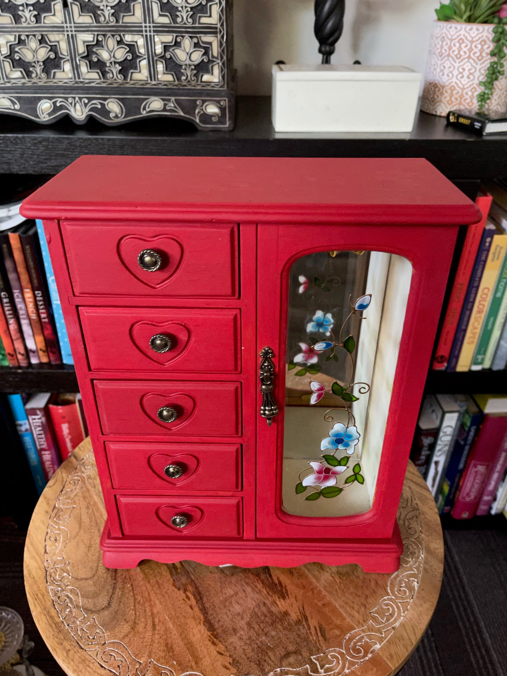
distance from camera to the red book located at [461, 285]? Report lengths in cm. 98.4cm.
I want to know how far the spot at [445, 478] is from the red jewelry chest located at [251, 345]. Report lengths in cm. 64.3cm.
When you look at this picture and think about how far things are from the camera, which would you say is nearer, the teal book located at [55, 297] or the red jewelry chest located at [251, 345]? The red jewelry chest.
